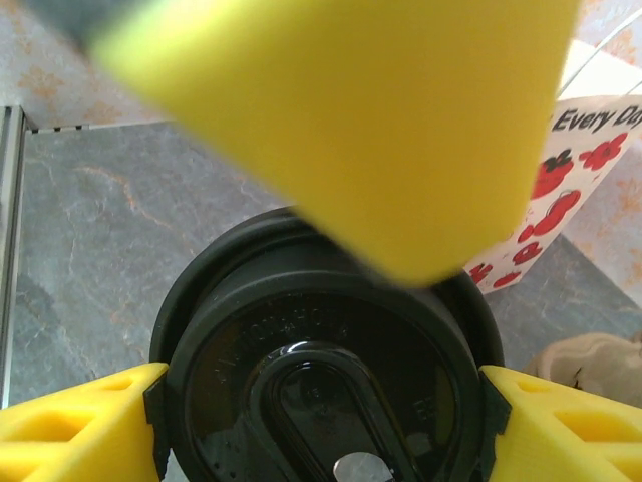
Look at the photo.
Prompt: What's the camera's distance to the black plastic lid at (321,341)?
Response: about 8.3 centimetres

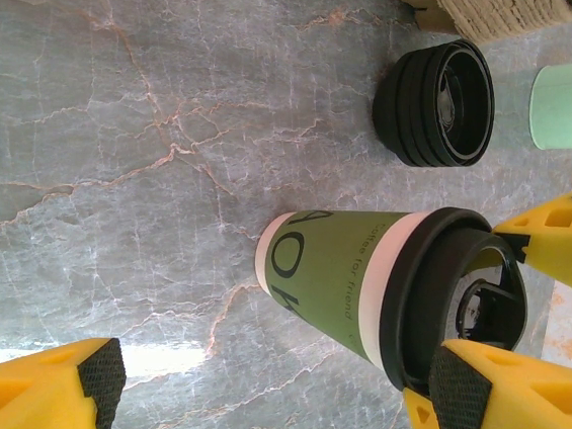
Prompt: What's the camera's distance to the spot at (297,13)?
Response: about 25.2 centimetres

